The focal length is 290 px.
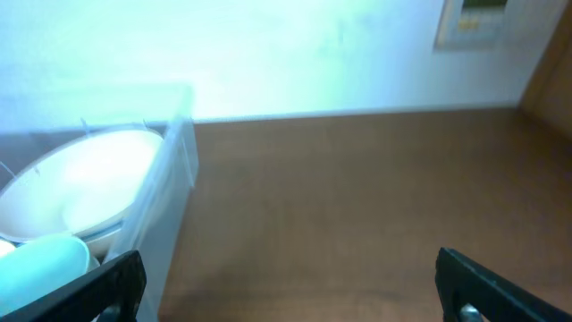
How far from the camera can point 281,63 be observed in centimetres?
57.2

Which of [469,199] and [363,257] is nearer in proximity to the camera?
[363,257]

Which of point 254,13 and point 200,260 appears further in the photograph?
point 254,13

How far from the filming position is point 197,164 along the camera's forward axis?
486 mm

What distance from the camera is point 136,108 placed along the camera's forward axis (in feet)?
1.425

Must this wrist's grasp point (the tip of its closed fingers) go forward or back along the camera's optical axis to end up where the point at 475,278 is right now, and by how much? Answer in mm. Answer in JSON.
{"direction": "back", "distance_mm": 23}

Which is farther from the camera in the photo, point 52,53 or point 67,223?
point 52,53

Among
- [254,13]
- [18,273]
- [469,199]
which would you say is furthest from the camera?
[254,13]

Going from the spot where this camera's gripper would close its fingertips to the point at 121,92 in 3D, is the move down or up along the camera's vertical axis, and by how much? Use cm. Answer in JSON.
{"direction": "up", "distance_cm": 13.3}

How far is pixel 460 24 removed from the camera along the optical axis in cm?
54.1

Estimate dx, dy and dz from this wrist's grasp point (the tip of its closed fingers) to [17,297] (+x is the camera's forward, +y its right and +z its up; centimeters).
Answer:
(10.6, -18.5, -6.1)

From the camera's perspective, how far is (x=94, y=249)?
0.998 feet

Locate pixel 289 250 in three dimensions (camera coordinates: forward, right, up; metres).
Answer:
(0.353, 0.007, -0.110)

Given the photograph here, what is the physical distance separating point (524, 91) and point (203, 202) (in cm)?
70.9

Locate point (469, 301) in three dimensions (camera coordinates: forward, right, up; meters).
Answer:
(0.075, 0.049, -0.037)

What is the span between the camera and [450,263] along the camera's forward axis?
83mm

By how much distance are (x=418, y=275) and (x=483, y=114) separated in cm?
45.6

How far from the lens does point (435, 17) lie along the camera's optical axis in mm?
534

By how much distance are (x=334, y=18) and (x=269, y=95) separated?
0.631 feet

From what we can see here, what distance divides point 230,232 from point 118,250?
19.0cm

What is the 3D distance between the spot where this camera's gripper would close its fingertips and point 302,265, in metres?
0.257

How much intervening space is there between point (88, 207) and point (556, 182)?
0.676m

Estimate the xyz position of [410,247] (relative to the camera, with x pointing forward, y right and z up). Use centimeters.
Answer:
(35.0, 15.4, -10.6)

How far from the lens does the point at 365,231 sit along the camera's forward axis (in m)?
0.373

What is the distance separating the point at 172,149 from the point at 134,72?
1.130 feet

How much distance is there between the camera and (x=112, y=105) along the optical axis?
428 mm

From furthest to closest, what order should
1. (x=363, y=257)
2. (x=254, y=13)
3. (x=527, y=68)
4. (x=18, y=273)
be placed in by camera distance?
(x=527, y=68) → (x=254, y=13) → (x=363, y=257) → (x=18, y=273)
